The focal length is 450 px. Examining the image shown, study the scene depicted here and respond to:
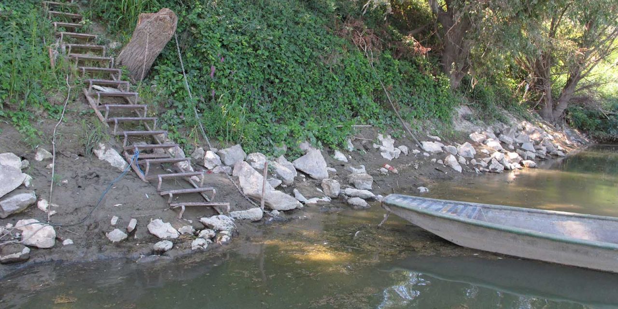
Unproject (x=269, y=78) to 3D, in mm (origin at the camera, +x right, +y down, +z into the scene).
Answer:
(-830, -1593, 9469)

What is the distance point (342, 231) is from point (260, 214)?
1204 millimetres

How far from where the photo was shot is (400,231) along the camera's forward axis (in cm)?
649

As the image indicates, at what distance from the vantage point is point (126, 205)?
5.65 metres

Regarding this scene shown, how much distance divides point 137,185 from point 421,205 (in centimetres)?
391

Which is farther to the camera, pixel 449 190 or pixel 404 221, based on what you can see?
pixel 449 190

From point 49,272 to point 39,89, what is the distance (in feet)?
10.5

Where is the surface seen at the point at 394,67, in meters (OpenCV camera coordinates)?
(2.36, -2.40, 12.45)

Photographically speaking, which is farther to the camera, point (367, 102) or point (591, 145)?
point (591, 145)

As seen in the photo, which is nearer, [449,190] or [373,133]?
[449,190]

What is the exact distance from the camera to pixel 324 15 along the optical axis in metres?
12.2

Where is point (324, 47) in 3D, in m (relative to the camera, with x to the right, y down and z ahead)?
(0.37, -2.58, 10.84)

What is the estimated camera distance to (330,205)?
7500 mm

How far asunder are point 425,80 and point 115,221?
10026mm

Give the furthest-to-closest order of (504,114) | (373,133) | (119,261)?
(504,114), (373,133), (119,261)

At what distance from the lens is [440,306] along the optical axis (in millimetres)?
4449

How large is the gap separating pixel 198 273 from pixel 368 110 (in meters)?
7.25

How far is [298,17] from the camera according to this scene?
36.5 feet

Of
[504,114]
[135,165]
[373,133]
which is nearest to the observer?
[135,165]

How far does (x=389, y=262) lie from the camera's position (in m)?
5.39

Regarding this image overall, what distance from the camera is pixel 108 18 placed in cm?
875

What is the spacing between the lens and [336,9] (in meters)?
12.6

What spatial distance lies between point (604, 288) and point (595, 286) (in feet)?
0.28
